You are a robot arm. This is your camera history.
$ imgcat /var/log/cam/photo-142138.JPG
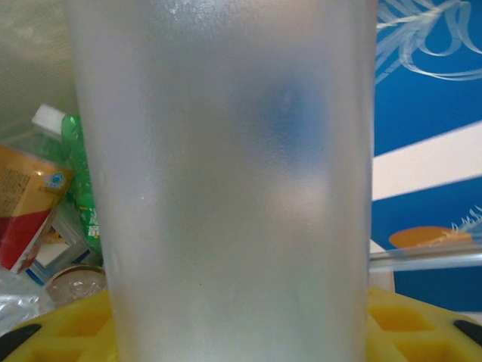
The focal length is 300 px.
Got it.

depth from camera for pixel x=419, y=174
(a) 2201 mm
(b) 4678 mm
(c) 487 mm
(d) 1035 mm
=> (c)
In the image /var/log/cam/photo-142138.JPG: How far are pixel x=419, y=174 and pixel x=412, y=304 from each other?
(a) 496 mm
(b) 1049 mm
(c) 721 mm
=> (a)
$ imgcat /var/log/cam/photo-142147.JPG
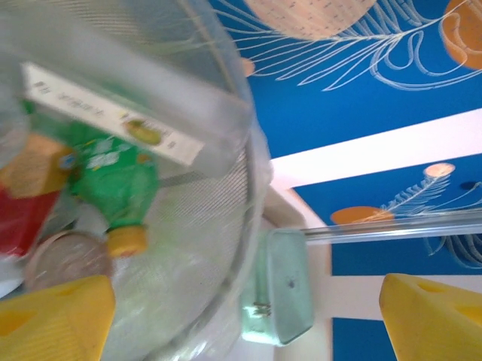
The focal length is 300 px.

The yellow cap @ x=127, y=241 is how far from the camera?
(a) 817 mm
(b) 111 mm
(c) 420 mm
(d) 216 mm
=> (d)
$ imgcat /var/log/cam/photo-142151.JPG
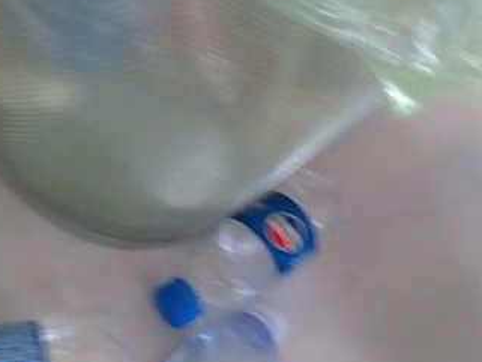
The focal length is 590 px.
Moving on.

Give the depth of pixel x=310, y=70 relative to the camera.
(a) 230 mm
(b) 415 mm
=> (a)
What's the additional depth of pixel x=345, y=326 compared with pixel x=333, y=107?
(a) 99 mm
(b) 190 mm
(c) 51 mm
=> (b)
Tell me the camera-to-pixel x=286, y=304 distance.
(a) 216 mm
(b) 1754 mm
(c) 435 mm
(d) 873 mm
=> (c)
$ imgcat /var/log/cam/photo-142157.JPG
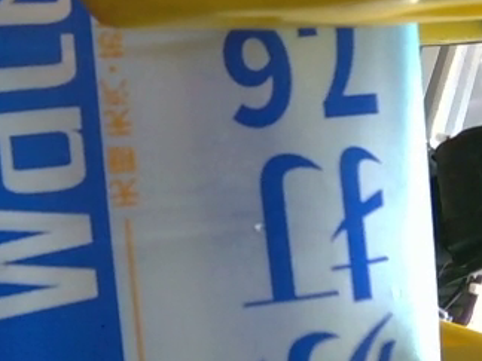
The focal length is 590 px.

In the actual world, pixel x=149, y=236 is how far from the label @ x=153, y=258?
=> 2 mm
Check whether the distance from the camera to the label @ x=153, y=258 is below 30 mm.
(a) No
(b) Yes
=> (a)
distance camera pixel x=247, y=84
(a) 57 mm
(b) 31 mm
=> (a)
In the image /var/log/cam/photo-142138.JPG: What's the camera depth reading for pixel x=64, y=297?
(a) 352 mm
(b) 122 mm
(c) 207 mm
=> (c)
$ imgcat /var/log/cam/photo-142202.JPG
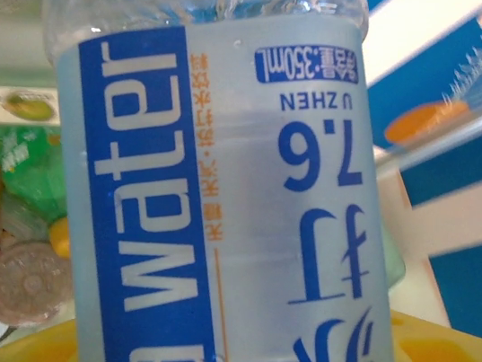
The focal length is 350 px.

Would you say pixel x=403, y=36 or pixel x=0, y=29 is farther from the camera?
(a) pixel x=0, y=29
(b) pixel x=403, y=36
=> (b)
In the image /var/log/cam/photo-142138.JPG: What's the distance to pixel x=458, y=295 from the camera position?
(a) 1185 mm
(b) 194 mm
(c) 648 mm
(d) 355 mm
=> (c)
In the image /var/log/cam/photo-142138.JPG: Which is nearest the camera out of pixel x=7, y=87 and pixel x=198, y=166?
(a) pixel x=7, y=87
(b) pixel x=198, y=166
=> (b)
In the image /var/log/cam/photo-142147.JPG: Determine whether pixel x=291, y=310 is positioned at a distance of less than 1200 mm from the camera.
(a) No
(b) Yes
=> (b)
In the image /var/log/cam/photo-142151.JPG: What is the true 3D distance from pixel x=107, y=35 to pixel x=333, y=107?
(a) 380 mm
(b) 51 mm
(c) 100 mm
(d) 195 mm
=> (c)
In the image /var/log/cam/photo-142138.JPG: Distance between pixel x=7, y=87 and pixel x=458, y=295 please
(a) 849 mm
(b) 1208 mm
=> (a)
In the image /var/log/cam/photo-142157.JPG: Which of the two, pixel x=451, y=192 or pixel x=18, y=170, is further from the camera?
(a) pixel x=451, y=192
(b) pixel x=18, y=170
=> (a)
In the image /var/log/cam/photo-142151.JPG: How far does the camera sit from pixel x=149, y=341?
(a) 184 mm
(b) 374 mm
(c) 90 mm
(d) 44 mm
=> (b)
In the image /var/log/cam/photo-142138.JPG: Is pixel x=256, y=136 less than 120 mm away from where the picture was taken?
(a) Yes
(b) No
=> (a)
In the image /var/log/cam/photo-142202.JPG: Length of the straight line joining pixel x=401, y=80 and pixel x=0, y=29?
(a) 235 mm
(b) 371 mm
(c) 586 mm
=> (c)
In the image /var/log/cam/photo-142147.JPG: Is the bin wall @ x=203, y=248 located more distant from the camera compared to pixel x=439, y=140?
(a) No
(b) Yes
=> (a)
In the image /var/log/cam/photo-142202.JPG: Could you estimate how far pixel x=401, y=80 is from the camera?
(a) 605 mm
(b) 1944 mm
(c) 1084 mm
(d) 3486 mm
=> (a)
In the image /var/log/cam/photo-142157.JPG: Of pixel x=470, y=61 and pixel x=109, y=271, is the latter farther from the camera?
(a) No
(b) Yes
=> (a)
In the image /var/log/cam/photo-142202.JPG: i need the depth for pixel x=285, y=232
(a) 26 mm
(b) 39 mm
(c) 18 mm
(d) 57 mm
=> (d)
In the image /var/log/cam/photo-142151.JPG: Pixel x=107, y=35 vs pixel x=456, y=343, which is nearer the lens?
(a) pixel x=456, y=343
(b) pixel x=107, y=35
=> (b)
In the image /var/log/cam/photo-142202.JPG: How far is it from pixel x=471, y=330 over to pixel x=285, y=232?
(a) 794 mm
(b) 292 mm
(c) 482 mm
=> (a)
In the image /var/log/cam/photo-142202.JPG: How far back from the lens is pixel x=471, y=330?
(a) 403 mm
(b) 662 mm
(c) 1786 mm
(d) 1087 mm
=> (b)
